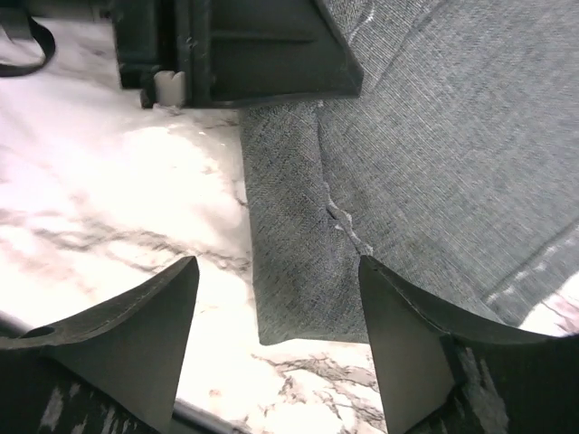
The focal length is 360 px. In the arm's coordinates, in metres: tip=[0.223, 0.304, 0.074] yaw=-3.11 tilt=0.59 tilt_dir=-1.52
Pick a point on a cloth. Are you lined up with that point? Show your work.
Cloth: pixel (441, 175)
Going straight down, the gripper lands at: (282, 225)
Error right in the picture ~ 0.089 m
Error up in the picture ~ 0.028 m
Picture right, in the arm's axes = (cos(yaw), sin(yaw)) = (cos(-3.11), sin(-3.11)) = (-1.000, -0.032)
Picture up, in the arm's axes = (-sin(yaw), cos(yaw)) = (0.032, -1.000)
Move = error right * picture right + error up * picture up = 0.089 * (-1.000, -0.032) + 0.028 * (0.032, -1.000) = (-0.088, -0.031) m
Goal = tip + move = (0.223, 0.304) + (-0.088, -0.031) = (0.135, 0.273) m
Distance to move = sqrt((-0.088)**2 + (-0.031)**2) = 0.093 m
Lined up (within 0.02 m)? 0.093 >= 0.02, so no
